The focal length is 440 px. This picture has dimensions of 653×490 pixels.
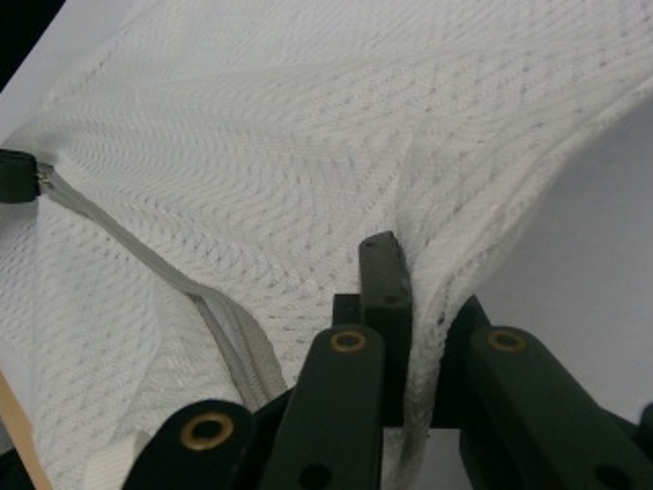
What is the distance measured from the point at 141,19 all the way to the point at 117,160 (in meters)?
0.125

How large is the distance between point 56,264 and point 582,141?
10.00 inches

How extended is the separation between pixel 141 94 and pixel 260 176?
0.129 metres

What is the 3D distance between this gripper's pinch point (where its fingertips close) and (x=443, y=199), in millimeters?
27

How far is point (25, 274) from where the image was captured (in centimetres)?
26.9

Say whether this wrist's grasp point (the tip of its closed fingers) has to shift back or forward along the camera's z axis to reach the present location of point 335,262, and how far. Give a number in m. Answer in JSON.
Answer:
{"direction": "forward", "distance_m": 0.055}

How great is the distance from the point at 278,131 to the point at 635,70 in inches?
5.46

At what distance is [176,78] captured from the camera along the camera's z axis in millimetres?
273

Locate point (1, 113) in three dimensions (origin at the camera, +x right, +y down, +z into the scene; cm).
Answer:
(-27.6, -11.2, 39.8)

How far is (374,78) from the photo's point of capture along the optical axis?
188 millimetres

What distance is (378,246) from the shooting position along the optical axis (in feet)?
0.349

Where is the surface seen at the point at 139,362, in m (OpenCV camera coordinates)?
(-0.080, 0.051, 0.197)

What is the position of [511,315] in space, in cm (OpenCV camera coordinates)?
(5.7, 2.2, 13.3)

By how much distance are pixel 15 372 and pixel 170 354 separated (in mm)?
125

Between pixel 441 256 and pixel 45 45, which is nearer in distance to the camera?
pixel 441 256

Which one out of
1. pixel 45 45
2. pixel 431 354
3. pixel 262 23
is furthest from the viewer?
pixel 45 45

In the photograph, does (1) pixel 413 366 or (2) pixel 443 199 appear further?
(2) pixel 443 199

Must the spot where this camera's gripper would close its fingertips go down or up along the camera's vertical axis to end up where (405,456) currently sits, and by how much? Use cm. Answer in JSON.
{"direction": "down", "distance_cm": 3.2}

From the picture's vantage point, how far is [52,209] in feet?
0.857

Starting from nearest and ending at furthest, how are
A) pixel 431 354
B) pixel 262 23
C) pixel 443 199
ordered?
pixel 431 354 → pixel 443 199 → pixel 262 23

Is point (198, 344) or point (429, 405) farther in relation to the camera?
point (198, 344)

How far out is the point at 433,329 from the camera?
0.261 feet

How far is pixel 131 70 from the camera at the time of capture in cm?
30.9

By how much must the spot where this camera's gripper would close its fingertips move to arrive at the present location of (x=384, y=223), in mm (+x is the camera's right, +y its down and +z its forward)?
(3, -16, 49)

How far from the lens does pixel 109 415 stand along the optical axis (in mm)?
193

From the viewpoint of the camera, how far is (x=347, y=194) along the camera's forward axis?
0.571ft
